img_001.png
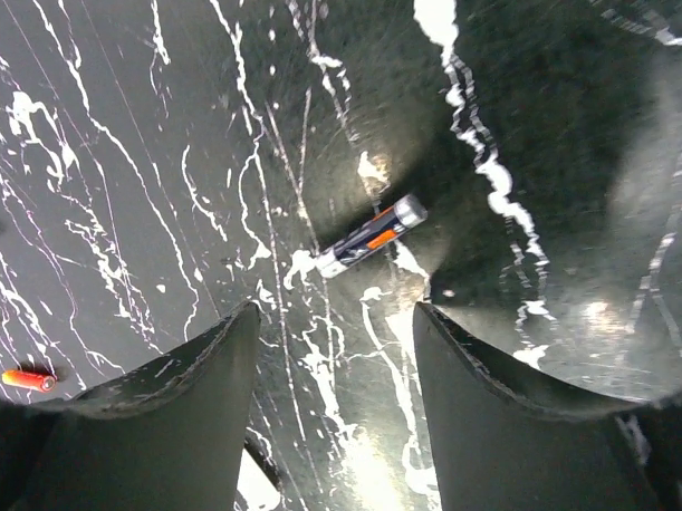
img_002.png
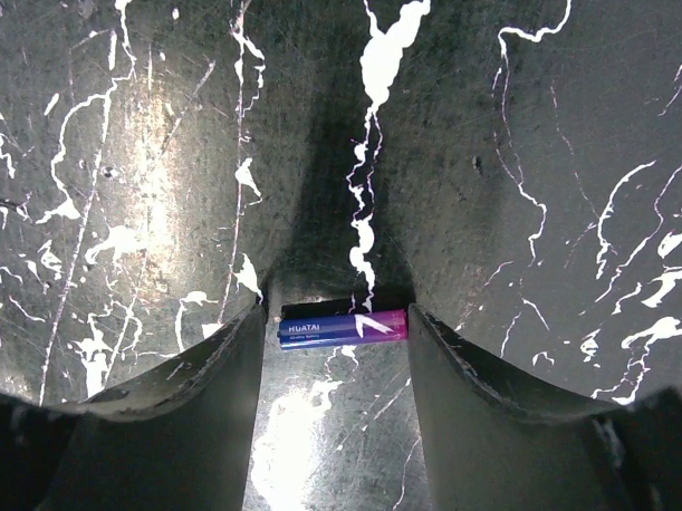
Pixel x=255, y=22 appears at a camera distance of 11.5 centimeters.
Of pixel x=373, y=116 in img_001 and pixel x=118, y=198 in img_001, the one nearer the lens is pixel x=373, y=116 in img_001.
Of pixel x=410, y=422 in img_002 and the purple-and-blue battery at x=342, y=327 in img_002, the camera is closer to the purple-and-blue battery at x=342, y=327 in img_002.
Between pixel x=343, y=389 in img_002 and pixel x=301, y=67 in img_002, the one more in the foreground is pixel x=301, y=67 in img_002.
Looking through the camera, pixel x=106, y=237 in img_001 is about 21.2 centimeters away.
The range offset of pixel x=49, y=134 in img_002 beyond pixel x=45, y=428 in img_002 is 8.5 centimeters.
